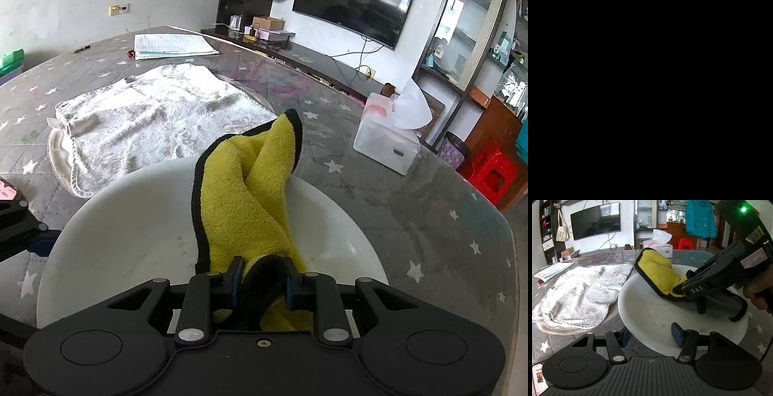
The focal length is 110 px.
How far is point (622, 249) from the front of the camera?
2002 mm

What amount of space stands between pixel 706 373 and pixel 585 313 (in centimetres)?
22.2

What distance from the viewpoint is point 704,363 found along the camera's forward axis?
53 millimetres

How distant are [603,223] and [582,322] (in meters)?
2.311

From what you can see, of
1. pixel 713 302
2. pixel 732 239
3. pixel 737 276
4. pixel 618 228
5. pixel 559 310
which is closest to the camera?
pixel 737 276

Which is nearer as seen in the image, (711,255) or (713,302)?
(713,302)

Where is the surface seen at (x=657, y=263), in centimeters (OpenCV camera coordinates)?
(1.2, -7.1, 21.8)

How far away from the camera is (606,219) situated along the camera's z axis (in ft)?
5.452

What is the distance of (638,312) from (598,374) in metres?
0.134

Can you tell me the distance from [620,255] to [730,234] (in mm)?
5023

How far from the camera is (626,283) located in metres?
0.201

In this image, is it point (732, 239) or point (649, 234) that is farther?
point (732, 239)

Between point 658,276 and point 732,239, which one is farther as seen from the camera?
point 732,239

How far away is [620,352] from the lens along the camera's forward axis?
2.72 inches

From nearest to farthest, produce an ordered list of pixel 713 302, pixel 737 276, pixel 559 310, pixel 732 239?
pixel 737 276 → pixel 713 302 → pixel 559 310 → pixel 732 239

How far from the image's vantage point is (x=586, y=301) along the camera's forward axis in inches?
8.97

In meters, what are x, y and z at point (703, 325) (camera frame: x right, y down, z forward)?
(0.088, 0.046, 0.174)

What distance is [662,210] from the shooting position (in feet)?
5.310

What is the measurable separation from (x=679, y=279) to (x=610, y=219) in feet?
7.423

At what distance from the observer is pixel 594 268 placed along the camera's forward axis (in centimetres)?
36.5

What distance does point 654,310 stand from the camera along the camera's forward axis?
20.3 cm

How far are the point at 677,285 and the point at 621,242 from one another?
2287mm

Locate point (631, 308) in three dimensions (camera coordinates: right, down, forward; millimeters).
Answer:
(-31, 15, 169)
